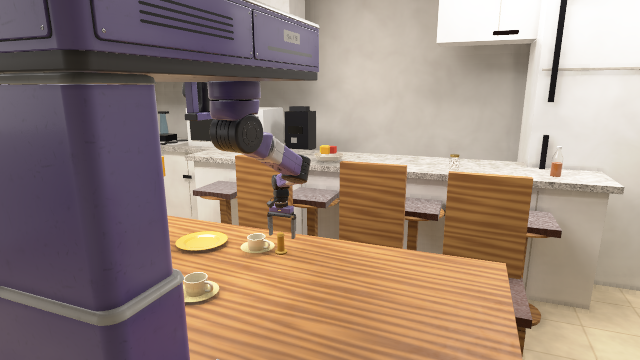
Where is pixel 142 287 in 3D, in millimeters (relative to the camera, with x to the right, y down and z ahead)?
(-261, 158, 571)

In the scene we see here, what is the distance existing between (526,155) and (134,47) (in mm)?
3370

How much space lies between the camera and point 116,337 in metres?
0.526

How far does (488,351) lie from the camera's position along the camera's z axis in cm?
118.5

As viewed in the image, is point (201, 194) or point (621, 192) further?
point (201, 194)

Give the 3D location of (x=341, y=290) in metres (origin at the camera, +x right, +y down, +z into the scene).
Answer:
(0.085, 0.439, 1.544)

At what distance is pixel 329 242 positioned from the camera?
202.2 centimetres

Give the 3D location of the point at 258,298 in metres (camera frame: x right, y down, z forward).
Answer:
(-0.235, 0.454, 1.487)

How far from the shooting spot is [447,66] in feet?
13.452

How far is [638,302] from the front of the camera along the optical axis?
2.890m

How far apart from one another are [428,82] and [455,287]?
309.4cm

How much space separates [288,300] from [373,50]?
11.531 feet

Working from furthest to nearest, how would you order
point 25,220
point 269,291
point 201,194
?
point 201,194, point 269,291, point 25,220

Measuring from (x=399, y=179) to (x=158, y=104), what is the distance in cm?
434.6

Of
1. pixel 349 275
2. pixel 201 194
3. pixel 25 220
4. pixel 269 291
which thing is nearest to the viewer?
pixel 25 220

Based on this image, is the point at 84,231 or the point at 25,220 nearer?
the point at 84,231

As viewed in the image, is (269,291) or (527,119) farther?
(527,119)

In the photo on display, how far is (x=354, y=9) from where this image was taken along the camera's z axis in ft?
14.163

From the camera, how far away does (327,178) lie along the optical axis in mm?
3318

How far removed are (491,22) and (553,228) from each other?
186.3cm

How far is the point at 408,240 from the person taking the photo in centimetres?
296.2

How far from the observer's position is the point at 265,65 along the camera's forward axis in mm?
804

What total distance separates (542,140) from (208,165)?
291.5 cm
